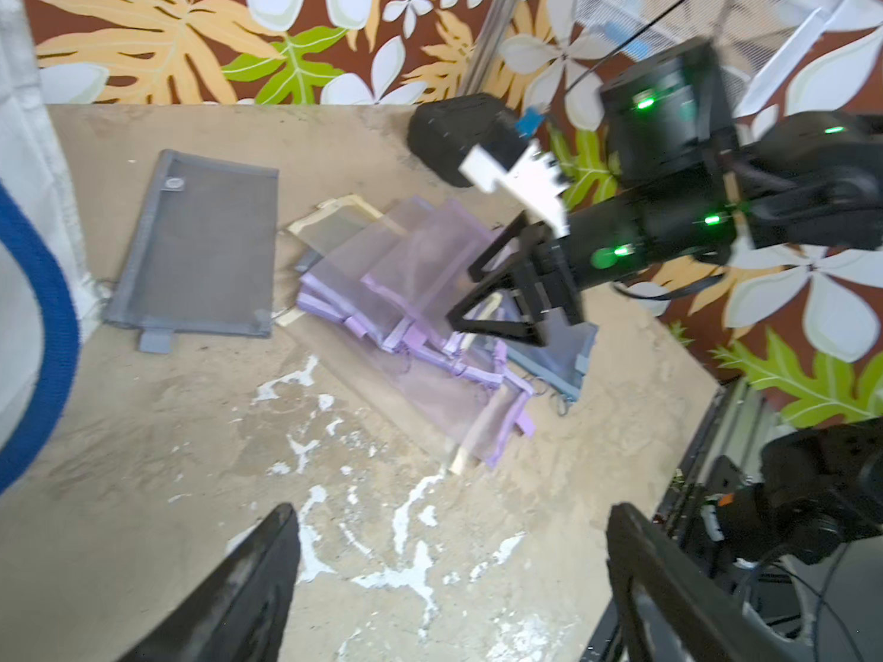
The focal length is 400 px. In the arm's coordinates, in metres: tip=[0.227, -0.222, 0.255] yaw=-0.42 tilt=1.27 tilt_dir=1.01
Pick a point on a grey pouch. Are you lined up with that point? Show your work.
Grey pouch: at (201, 241)
Where the gripper would land if lowered vertically: (303, 646)
Gap right in the picture ≈ -0.174 m
Gap up in the picture ≈ 0.287 m
Picture right, in the arm's axes = (cos(yaw), sin(yaw)) = (cos(-0.42), sin(-0.42)) = (0.913, -0.408)
Picture up, in the arm's axes = (-sin(yaw), cos(yaw)) = (0.408, 0.913)
Move = gap right × picture right + gap up × picture up = -0.174 × (0.913, -0.408) + 0.287 × (0.408, 0.913) = (-0.042, 0.333) m
New position = tip + move = (0.227, -0.222) + (-0.042, 0.333) = (0.185, 0.111) m
Length of the move = √((-0.042)² + 0.333²) = 0.336 m
Lined up (within 0.02 m)? 0.336 ≥ 0.02, so no
